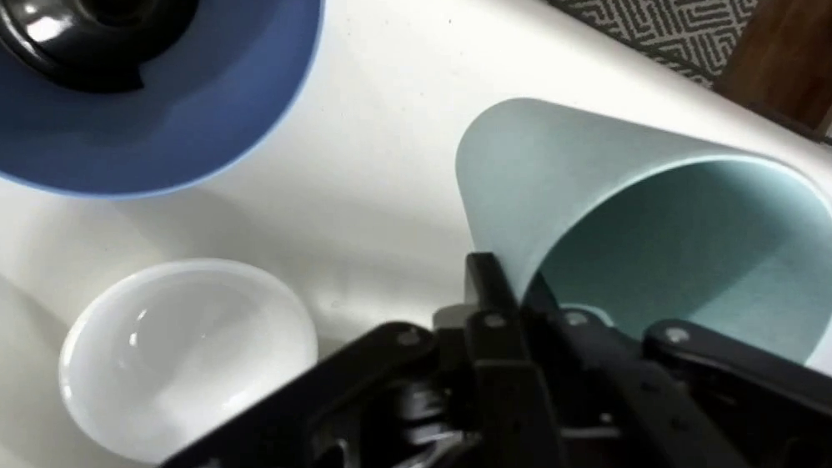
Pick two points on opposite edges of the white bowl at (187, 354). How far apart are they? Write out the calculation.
Physical size: about 13.3 cm
Opposite edges: (70, 416), (282, 281)
Apparent size = sqrt((282 - 70)^2 + (416 - 281)^2) = 251 px
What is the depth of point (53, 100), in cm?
28.2
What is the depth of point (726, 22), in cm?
163.9
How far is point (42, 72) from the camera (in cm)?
27.2
